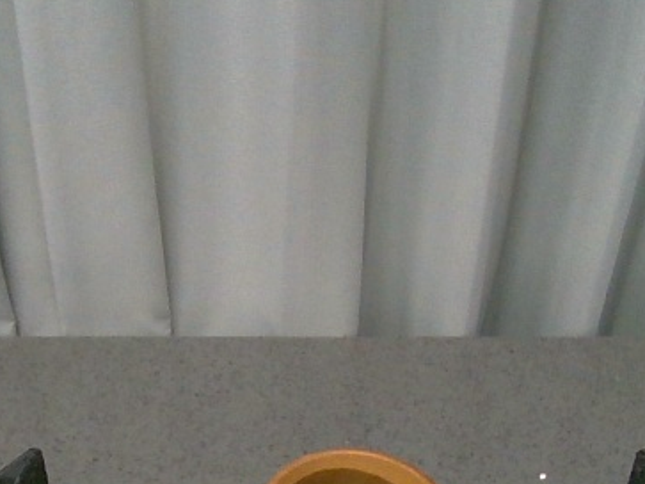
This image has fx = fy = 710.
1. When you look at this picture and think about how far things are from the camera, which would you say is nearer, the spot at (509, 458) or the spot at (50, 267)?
The spot at (509, 458).
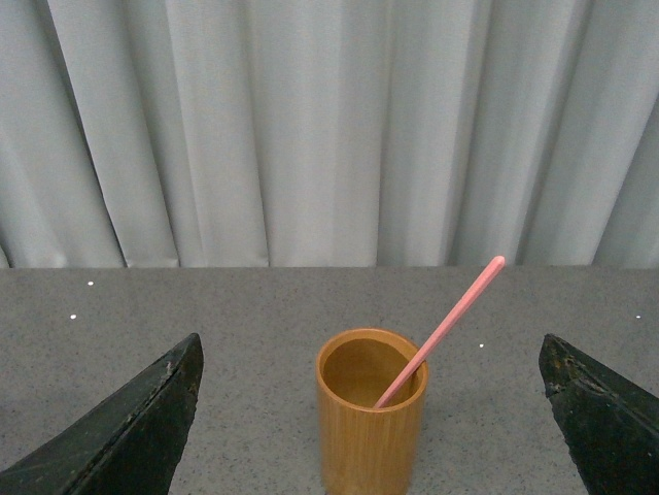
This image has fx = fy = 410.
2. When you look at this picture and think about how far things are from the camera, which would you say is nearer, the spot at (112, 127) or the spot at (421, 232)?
The spot at (112, 127).
